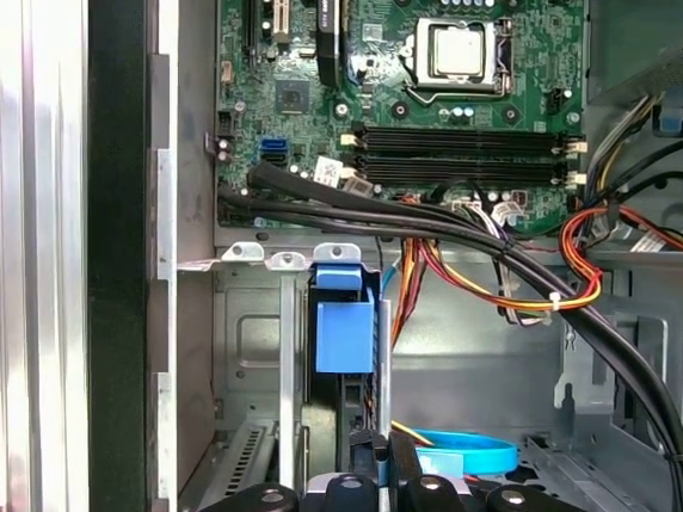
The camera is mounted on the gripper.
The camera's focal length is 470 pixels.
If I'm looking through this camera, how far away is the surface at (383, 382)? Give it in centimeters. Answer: About 18.6 centimeters.
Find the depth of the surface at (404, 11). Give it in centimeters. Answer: About 31.5 centimeters.
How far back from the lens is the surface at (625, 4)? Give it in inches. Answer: About 11.3 inches.
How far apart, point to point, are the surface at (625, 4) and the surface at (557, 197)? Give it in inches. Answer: About 4.9 inches.
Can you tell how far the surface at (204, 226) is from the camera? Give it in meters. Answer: About 0.292 meters.
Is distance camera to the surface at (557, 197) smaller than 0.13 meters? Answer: No.
